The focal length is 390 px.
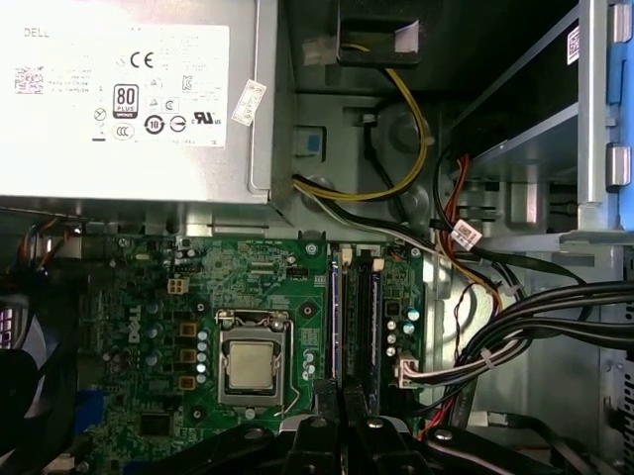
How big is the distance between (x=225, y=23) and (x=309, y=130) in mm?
155

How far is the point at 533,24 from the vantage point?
0.162 metres

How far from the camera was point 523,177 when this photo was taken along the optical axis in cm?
26.3

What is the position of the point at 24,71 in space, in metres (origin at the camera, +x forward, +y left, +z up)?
(0.135, 0.101, 0.059)

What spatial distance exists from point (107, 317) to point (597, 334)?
11.48 inches

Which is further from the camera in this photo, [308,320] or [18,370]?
[308,320]

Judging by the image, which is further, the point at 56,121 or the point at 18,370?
the point at 18,370

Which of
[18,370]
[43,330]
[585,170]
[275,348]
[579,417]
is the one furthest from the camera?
[579,417]

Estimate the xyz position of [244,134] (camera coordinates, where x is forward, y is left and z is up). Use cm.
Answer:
(13.5, 2.4, 3.7)

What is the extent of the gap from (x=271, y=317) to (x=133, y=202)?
15.0 cm

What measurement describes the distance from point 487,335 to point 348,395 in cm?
12.1

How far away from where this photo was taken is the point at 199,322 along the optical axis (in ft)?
0.894

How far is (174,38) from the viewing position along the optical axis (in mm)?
135

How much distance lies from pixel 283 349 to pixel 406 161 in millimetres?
160

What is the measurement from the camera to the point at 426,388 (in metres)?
0.259

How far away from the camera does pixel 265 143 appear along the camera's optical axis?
13.5cm

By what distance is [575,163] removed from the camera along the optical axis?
0.704 ft

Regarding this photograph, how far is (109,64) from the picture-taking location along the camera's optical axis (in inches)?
5.32

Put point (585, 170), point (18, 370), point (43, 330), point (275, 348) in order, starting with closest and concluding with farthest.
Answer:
point (585, 170)
point (18, 370)
point (43, 330)
point (275, 348)

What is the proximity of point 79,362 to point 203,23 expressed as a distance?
0.240 metres

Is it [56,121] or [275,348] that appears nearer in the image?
[56,121]

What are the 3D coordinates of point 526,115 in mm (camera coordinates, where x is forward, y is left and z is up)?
(183, -99, 59)

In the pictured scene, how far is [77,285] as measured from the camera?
0.227 meters
